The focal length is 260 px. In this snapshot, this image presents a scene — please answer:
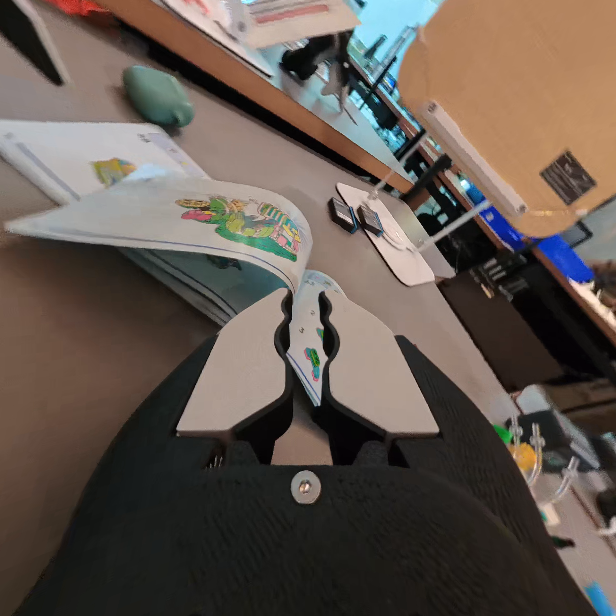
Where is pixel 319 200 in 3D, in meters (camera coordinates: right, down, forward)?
(0.018, -0.162, 0.387)

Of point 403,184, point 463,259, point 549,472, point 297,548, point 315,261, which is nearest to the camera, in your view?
point 297,548

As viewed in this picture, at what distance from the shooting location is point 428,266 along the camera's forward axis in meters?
0.521

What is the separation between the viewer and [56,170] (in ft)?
0.539

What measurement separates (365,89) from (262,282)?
276.6cm

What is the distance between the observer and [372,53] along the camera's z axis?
3296 mm

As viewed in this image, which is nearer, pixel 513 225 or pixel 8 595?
pixel 8 595

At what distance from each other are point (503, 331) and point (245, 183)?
544 millimetres

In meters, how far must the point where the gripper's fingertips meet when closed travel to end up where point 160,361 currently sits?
0.090

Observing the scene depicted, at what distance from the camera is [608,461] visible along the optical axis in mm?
386

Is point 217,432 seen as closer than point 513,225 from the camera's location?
Yes

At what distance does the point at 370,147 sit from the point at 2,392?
0.675 m

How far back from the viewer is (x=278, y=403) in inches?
2.78

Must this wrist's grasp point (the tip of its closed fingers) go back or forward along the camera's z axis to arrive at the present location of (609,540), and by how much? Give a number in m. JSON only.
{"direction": "forward", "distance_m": 0.210}

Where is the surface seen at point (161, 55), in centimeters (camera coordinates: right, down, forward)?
(-18.2, -31.4, 32.1)

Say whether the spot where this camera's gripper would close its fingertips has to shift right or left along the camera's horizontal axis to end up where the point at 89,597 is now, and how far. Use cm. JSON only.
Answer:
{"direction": "left", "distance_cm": 3.1}

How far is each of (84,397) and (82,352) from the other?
2.2 centimetres

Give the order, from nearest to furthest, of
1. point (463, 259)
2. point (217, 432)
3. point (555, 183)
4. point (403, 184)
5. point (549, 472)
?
point (217, 432)
point (549, 472)
point (555, 183)
point (403, 184)
point (463, 259)

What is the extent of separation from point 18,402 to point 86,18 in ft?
1.318

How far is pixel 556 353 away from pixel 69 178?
6.069 feet

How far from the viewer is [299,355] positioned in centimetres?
18.7

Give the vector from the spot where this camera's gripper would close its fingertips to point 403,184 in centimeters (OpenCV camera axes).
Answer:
(25.0, -31.3, 52.9)

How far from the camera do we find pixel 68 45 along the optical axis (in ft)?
0.771

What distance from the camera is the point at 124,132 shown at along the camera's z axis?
21.8 cm

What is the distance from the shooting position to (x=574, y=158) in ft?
1.150

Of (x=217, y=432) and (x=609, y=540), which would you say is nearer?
(x=217, y=432)

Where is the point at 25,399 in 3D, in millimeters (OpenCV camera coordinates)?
(-116, 38, 106)
